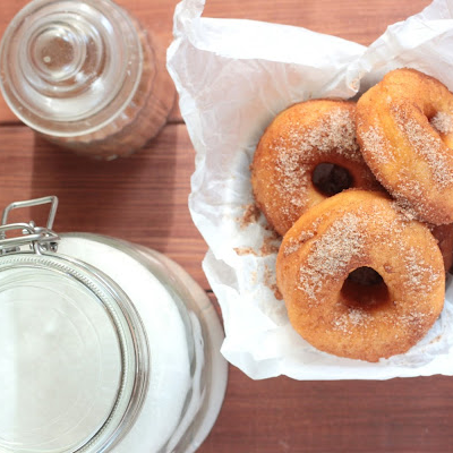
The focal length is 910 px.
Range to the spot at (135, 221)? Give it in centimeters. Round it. 54
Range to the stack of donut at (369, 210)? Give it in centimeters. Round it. 45
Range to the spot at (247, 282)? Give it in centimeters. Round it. 49
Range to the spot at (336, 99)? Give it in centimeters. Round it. 50
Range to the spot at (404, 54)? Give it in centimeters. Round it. 49
